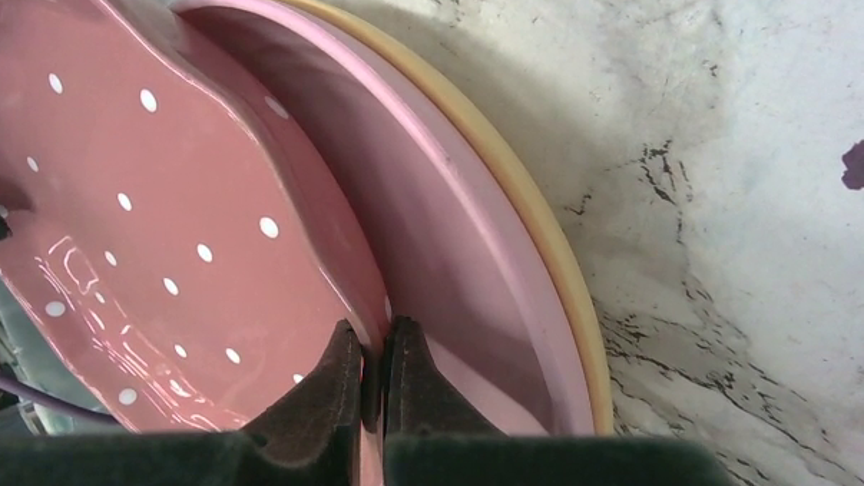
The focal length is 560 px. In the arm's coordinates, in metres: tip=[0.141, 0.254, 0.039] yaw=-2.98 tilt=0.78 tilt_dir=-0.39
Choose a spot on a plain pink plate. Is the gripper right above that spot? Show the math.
Plain pink plate: at (454, 250)
Going straight down, the gripper lands at: (453, 290)
Gap right in the image ≈ 0.020 m
Gap up in the image ≈ 0.030 m
Image right, in the arm's axes = (cos(yaw), sin(yaw)) = (cos(-2.98), sin(-2.98)) = (-0.987, -0.161)
Image up, in the arm's axes = (-sin(yaw), cos(yaw)) = (0.161, -0.987)
Move = gap right × image right + gap up × image up = 0.020 × (-0.987, -0.161) + 0.030 × (0.161, -0.987) = (-0.015, -0.033) m
New position = tip + move = (0.141, 0.254) + (-0.015, -0.033) = (0.126, 0.221) m
Length of the move = √((-0.015)² + (-0.033)²) = 0.036 m
Lined up (within 0.02 m)? 0.036 ≥ 0.02, so no
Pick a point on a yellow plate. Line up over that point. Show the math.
Yellow plate: at (489, 145)
Going straight down, the gripper lands at: (453, 290)
Gap right in the image ≈ 0.027 m
Gap up in the image ≈ 0.055 m
Image right, in the arm's axes = (cos(yaw), sin(yaw)) = (cos(-2.98), sin(-2.98)) = (-0.987, -0.161)
Image up, in the arm's axes = (-sin(yaw), cos(yaw)) = (0.161, -0.987)
Move = gap right × image right + gap up × image up = 0.027 × (-0.987, -0.161) + 0.055 × (0.161, -0.987) = (-0.018, -0.059) m
New position = tip + move = (0.141, 0.254) + (-0.018, -0.059) = (0.123, 0.195) m
Length of the move = √((-0.018)² + (-0.059)²) = 0.062 m
Lined up before moving (within 0.02 m)? 0.062 ≥ 0.02, so no
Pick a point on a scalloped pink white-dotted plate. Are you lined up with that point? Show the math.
Scalloped pink white-dotted plate: at (186, 257)
Going straight down, the gripper lands at: (453, 290)
Gap right in the image ≈ -0.072 m
Gap up in the image ≈ 0.006 m
Image right, in the arm's axes = (cos(yaw), sin(yaw)) = (cos(-2.98), sin(-2.98)) = (-0.987, -0.161)
Image up, in the arm's axes = (-sin(yaw), cos(yaw)) = (0.161, -0.987)
Move = gap right × image right + gap up × image up = -0.072 × (-0.987, -0.161) + 0.006 × (0.161, -0.987) = (0.072, 0.006) m
New position = tip + move = (0.141, 0.254) + (0.072, 0.006) = (0.213, 0.260) m
Length of the move = √(0.072² + 0.006²) = 0.072 m
Lined up (within 0.02 m)? 0.072 ≥ 0.02, so no
